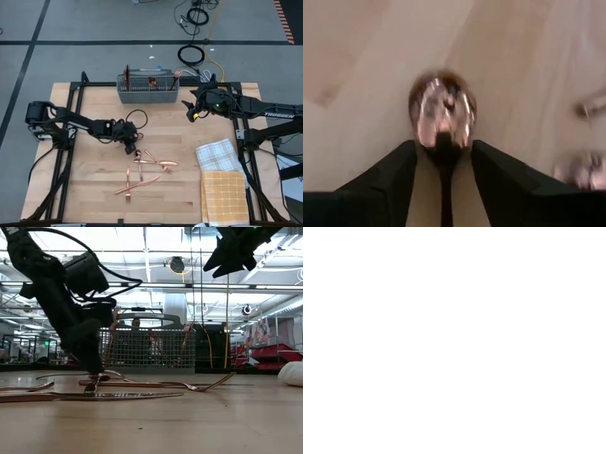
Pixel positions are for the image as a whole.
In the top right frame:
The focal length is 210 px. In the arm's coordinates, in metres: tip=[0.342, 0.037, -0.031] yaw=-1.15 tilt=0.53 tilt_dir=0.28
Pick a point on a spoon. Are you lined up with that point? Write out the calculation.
Spoon: at (441, 110)
Where the gripper would land: (444, 150)
Error right in the image ≈ -0.005 m
Error up in the image ≈ 0.019 m
Image right, in the arm's axes = (cos(yaw), sin(yaw)) = (cos(-1.15), sin(-1.15)) = (0.408, -0.913)
Image up, in the arm's axes = (-sin(yaw), cos(yaw)) = (0.913, 0.408)
Move = error right × image right + error up × image up = -0.005 × (0.408, -0.913) + 0.019 × (0.913, 0.408) = (0.015, 0.012) m
Target = tip + move = (0.342, 0.037) + (0.015, 0.012) = (0.357, 0.049) m
Length of the move = √(0.015² + 0.012²) = 0.019 m
Lined up (within 0.02 m)? 0.019 < 0.02, so yes
